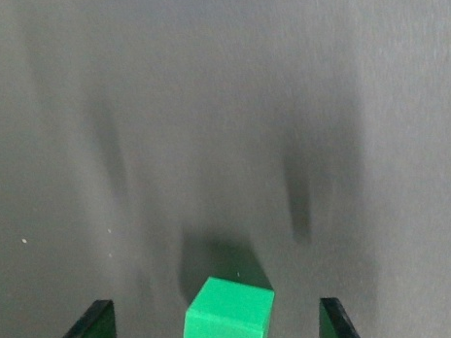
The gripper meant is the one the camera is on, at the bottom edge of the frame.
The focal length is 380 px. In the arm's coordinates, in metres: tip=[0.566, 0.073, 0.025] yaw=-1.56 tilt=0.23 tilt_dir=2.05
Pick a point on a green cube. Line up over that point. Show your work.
Green cube: at (226, 337)
Going straight down, the gripper lands at: (218, 326)
Error right in the image ≈ 0.006 m
Error up in the image ≈ -0.001 m
Image right, in the arm's axes = (cos(yaw), sin(yaw)) = (cos(-1.56), sin(-1.56)) = (0.011, -1.000)
Image up, in the arm's axes = (-sin(yaw), cos(yaw)) = (1.000, 0.011)
Move = error right × image right + error up × image up = 0.006 × (0.011, -1.000) + (-0.001) × (1.000, 0.011) = (-0.001, -0.006) m
New position = tip + move = (0.566, 0.073) + (-0.001, -0.006) = (0.565, 0.067) m
Distance to move = √((-0.001)² + (-0.006)²) = 0.006 m
Lined up before moving (within 0.02 m)? 0.006 < 0.02, so yes
